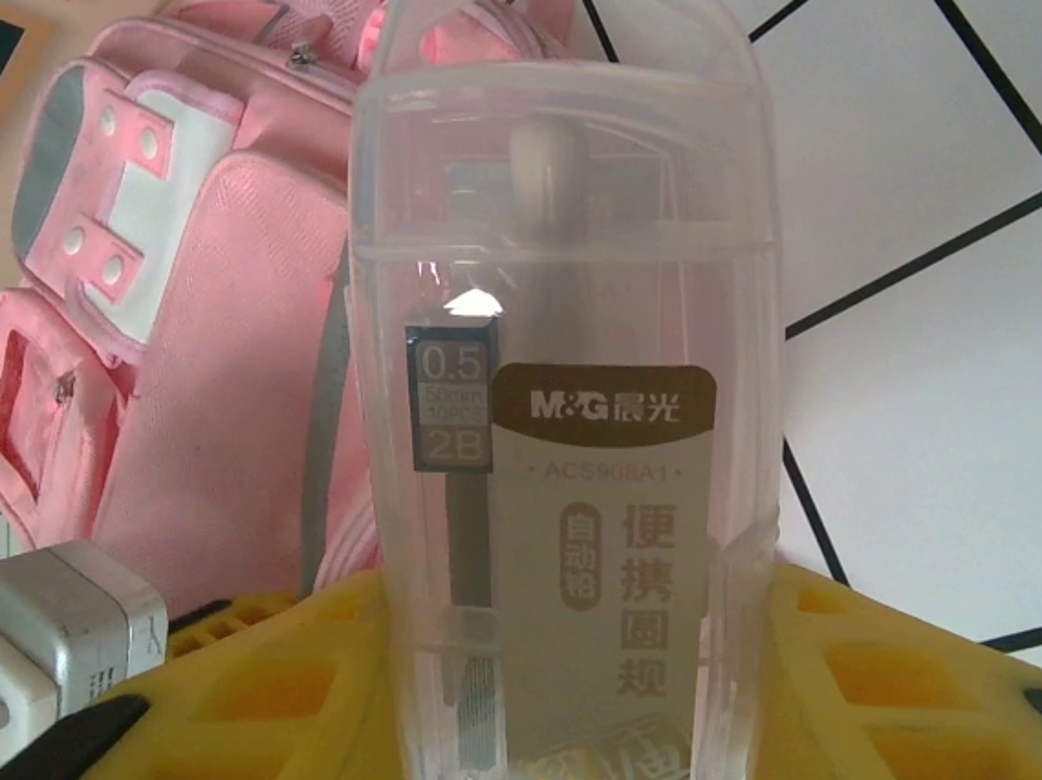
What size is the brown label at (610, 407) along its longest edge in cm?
2.2
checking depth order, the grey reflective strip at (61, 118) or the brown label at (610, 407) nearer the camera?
brown label
